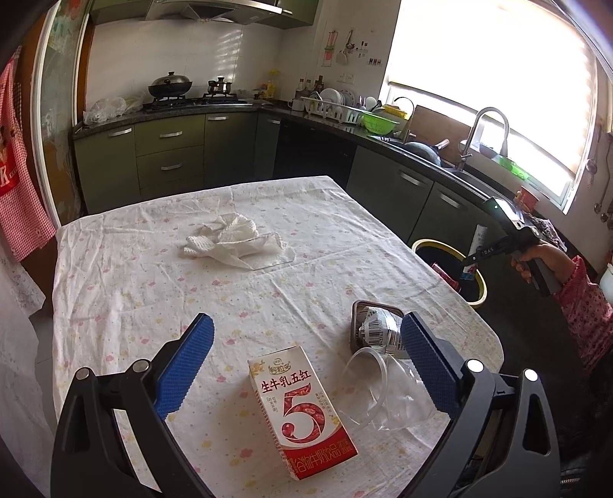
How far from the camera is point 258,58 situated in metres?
1.546

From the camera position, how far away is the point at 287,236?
38.9 cm

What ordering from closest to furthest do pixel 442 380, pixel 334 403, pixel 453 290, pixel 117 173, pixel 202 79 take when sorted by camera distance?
pixel 442 380 → pixel 334 403 → pixel 453 290 → pixel 117 173 → pixel 202 79

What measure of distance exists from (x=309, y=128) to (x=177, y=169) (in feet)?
2.855

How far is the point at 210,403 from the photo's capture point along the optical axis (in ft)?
0.556

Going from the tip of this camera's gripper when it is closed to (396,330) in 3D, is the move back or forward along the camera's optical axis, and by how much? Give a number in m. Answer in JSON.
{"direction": "forward", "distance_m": 0.074}

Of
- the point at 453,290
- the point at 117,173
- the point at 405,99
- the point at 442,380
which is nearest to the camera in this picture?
the point at 442,380

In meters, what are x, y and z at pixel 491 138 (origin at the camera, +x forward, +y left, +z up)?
(0.909, -1.070, 0.656)

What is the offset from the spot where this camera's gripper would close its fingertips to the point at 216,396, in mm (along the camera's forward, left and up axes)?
(46, 81, -97)

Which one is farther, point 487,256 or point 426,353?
point 487,256

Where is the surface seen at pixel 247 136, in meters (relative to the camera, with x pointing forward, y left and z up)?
(1.497, 0.405, 0.827)

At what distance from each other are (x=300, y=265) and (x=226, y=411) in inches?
8.64

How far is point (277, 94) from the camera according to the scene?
5.911 feet

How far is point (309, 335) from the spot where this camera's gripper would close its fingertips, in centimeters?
13.4

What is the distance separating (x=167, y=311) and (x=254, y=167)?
5.303ft

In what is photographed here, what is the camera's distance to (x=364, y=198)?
1.065 m

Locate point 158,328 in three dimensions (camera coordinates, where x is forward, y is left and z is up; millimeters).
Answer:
(214, 160, -83)

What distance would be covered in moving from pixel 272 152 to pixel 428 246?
1233mm

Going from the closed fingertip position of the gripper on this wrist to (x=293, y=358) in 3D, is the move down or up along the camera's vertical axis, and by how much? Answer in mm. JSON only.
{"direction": "down", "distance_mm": 57}

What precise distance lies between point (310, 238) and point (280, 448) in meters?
0.314

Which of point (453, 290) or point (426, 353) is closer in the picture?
point (426, 353)

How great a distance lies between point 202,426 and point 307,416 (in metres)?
0.094

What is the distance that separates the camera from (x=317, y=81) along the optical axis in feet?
4.879

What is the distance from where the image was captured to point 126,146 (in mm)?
979

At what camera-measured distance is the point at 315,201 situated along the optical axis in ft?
1.644

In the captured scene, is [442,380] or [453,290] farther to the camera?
[453,290]

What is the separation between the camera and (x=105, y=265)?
25.4cm
